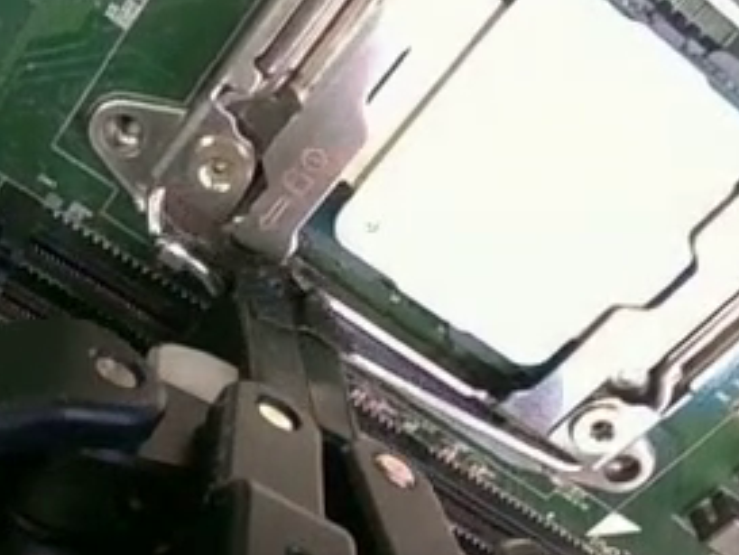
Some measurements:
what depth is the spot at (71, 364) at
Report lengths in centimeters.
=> 10.4 cm.
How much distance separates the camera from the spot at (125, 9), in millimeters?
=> 137 mm.
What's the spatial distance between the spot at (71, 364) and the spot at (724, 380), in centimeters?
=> 10.5 cm.
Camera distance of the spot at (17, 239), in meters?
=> 0.143 m.
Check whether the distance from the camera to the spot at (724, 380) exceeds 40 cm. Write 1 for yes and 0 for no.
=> 0
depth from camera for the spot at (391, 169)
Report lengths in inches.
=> 5.6 in.
